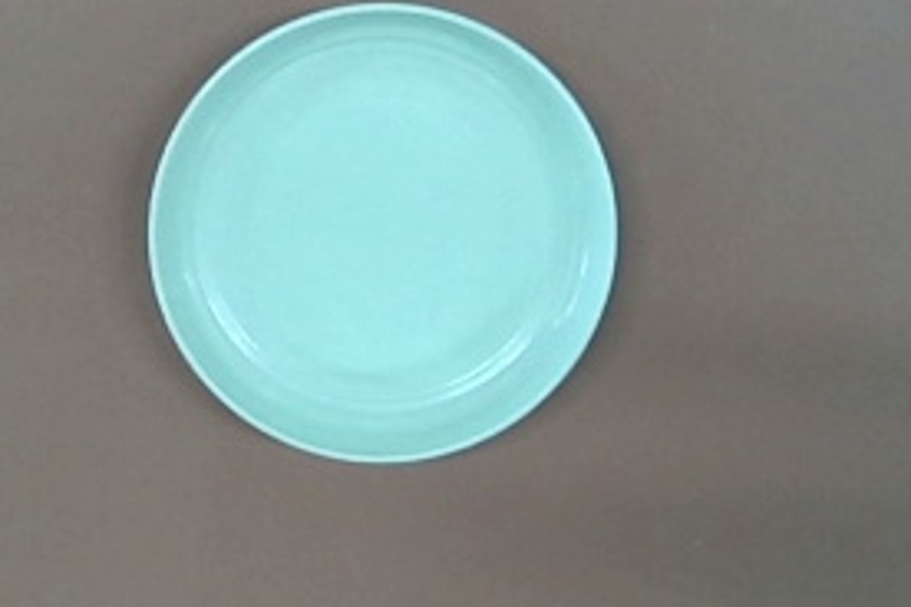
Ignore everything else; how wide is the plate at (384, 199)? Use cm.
About 19.7 cm across.

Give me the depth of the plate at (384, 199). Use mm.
The camera is 557 mm from the plate at (384, 199).

